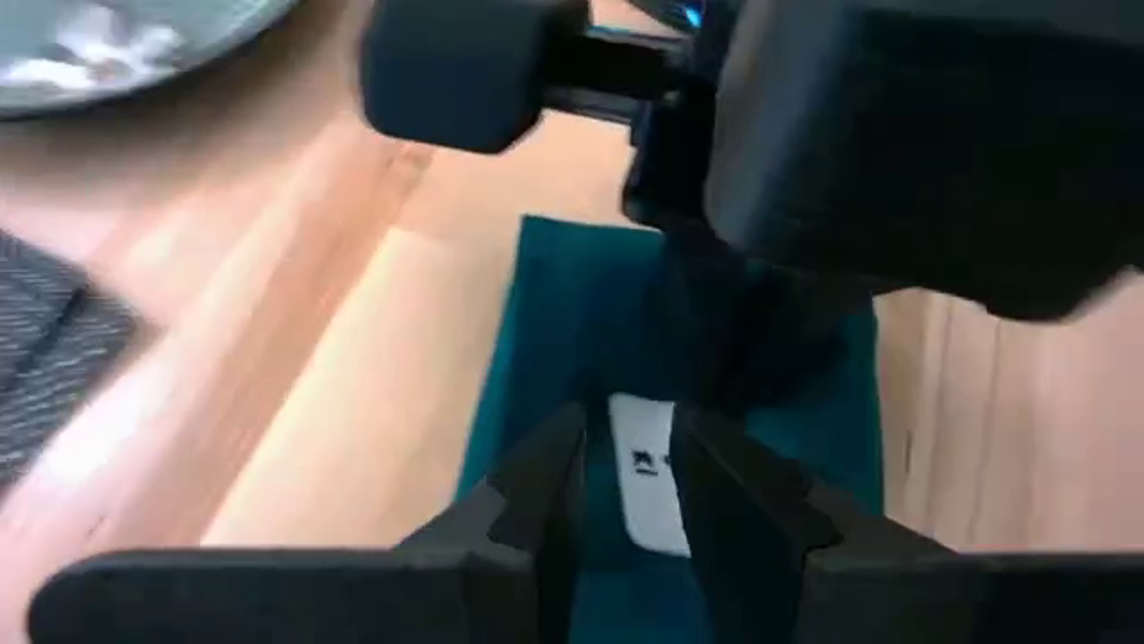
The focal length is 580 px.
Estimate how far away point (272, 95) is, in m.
0.225
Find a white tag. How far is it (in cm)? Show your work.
Location: (640, 417)
Edges: (640, 400), (657, 551)
Span in the image = √((657 − 640)² + (551 − 400)²) = 152 px
Actual span ≈ 4.1 cm
Distance = focal length × actual span / span in the image = 580 × 4.1 / 152 = 15.6 cm
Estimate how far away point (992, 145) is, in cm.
5.6
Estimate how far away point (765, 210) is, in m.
0.065
